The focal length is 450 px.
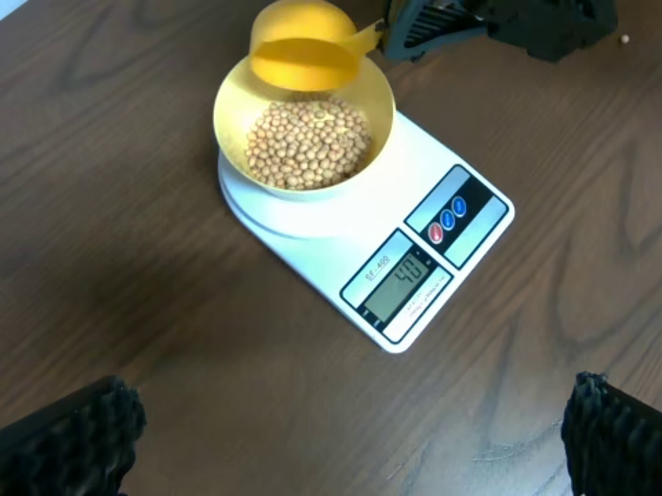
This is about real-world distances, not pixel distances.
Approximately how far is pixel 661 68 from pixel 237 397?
18.48 inches

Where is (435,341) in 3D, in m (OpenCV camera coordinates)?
(0.076, 0.068, 0.324)

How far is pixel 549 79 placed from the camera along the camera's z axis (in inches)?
15.61

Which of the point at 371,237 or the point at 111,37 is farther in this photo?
the point at 111,37

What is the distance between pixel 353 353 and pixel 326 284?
55 millimetres

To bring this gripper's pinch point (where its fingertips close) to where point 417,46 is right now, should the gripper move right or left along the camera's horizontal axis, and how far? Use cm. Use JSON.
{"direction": "right", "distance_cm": 4.0}

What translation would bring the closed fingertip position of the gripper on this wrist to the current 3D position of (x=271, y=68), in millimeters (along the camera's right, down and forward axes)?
(-40, -140, 172)

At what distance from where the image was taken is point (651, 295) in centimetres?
32.9

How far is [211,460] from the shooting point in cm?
30.5

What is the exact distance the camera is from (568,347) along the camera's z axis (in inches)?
12.57

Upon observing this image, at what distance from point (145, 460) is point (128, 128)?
0.266m

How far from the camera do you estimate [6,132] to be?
39.7 cm

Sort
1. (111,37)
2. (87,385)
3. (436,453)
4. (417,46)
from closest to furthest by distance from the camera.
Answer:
(417,46) < (436,453) < (87,385) < (111,37)

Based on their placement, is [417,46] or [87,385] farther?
[87,385]

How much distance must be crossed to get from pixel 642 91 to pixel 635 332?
22.5cm

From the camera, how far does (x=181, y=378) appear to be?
32.4cm

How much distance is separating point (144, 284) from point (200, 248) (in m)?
0.049

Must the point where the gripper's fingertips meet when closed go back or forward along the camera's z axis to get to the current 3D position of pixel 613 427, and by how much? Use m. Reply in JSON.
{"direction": "back", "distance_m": 0.018}

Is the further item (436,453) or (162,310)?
(162,310)

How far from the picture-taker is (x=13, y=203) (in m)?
0.375

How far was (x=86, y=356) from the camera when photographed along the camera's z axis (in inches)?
13.05

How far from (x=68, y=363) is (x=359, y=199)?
24.1cm

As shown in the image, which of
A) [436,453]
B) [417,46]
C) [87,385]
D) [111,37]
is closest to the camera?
[417,46]

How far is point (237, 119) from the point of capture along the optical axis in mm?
320

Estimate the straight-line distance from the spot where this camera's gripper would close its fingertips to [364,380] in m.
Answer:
0.231

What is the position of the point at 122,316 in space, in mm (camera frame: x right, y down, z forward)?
(-155, 51, 340)

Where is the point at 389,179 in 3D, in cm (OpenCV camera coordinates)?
(4.5, -5.2, 34.1)
